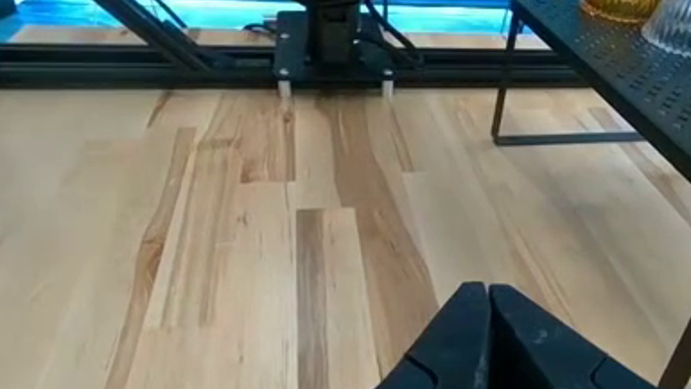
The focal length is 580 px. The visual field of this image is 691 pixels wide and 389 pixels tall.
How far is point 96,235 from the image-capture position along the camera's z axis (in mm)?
432

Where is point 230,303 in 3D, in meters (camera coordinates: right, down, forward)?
(-0.069, 0.068, 0.374)

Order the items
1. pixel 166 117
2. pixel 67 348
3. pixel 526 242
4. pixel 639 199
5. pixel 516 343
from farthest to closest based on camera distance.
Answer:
pixel 166 117 > pixel 639 199 > pixel 526 242 > pixel 67 348 > pixel 516 343

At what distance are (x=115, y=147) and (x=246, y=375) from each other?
0.934 feet

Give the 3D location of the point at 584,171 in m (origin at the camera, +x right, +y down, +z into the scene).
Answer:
(0.218, -0.022, 0.505)

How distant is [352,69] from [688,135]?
1.336 ft

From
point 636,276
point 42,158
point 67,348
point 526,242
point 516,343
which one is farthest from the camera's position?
point 42,158

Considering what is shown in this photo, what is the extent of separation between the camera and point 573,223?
441 mm

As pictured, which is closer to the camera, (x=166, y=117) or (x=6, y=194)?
(x=6, y=194)

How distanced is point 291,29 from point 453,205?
35.4 centimetres

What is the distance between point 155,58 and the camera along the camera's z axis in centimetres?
65.6

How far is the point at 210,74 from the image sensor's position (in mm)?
636

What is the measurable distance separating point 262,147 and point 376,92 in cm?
16.3

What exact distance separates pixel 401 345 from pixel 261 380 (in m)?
0.081

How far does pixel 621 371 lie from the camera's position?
65mm

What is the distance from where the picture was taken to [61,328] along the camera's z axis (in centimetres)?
36.0

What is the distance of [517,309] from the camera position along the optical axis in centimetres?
8.7

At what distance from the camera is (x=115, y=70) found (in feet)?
2.076

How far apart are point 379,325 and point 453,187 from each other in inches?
6.61

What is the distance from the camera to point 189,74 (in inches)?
25.12

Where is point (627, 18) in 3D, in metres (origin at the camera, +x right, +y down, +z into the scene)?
(0.220, -0.138, 0.428)

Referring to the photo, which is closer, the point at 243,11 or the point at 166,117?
the point at 166,117
